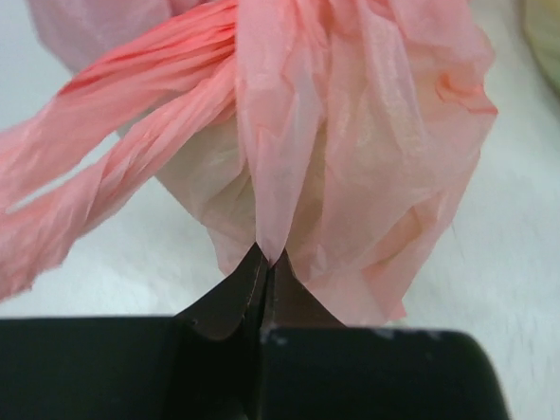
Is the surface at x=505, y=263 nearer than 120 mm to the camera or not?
no

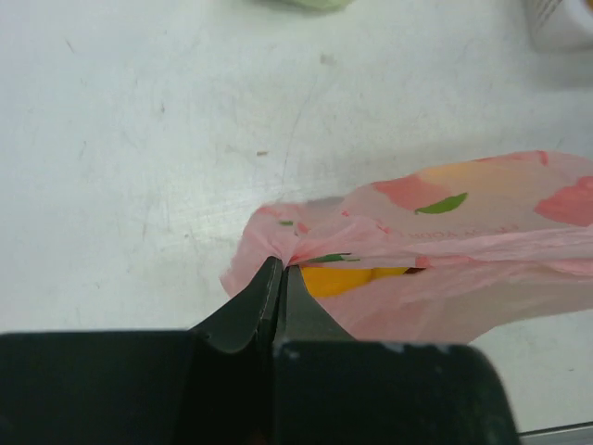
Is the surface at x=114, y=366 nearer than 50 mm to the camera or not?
yes

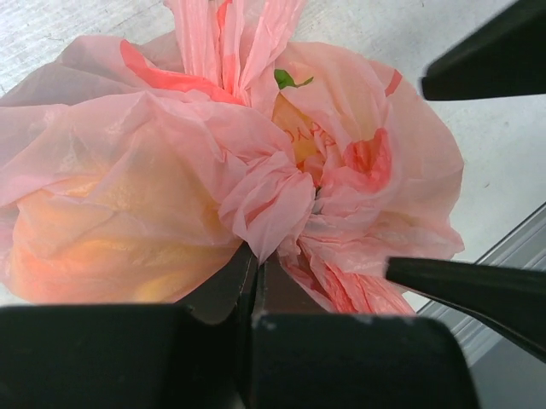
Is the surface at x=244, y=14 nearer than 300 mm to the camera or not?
yes

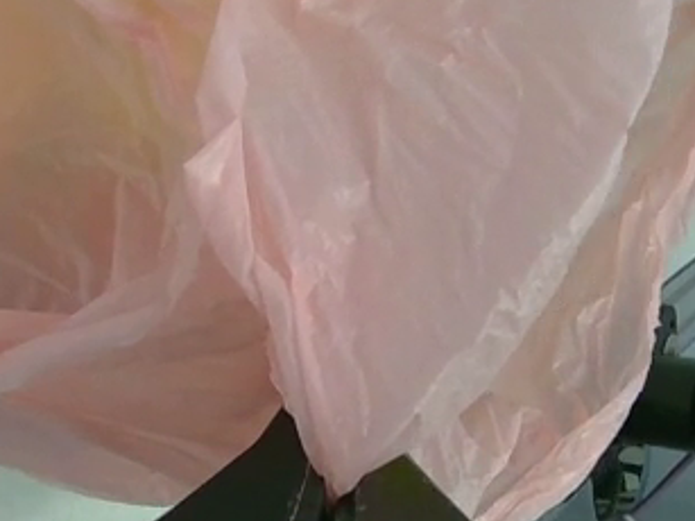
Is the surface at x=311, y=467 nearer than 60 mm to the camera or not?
no

